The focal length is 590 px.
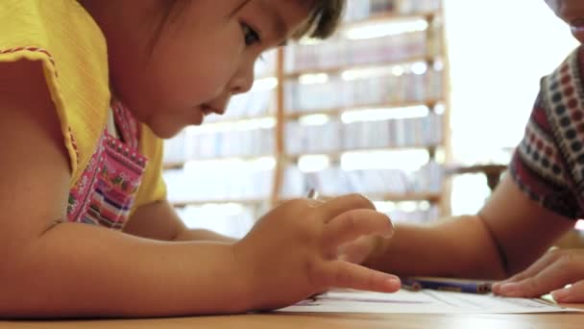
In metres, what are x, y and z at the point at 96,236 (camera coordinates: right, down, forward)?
(-0.15, 0.05, 0.44)

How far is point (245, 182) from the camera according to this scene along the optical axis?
507cm

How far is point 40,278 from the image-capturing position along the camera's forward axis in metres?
0.41

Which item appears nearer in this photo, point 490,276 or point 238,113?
point 490,276

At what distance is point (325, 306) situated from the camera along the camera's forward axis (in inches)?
19.2

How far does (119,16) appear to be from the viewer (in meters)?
0.73

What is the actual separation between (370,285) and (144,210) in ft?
2.15

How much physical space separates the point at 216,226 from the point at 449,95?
2.31m

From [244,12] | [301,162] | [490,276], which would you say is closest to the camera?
[244,12]

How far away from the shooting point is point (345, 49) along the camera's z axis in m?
4.80

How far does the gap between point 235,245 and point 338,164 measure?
4.45 meters

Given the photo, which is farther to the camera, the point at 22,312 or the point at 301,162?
the point at 301,162

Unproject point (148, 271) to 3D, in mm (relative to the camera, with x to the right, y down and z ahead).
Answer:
(-104, 78, 426)

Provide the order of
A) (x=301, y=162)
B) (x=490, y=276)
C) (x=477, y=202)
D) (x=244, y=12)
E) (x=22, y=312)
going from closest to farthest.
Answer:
(x=22, y=312)
(x=244, y=12)
(x=490, y=276)
(x=477, y=202)
(x=301, y=162)

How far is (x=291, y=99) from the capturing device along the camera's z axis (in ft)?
16.2

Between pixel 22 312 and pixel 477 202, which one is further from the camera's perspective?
pixel 477 202

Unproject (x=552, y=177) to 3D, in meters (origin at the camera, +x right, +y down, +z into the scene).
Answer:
(0.42, 0.02, 0.94)

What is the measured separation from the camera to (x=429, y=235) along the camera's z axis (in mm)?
933

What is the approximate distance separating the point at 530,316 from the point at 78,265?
329 millimetres

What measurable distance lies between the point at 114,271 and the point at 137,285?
0.06 ft

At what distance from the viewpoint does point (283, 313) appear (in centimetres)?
44

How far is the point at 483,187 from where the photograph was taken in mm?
4098

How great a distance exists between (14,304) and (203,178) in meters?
4.98
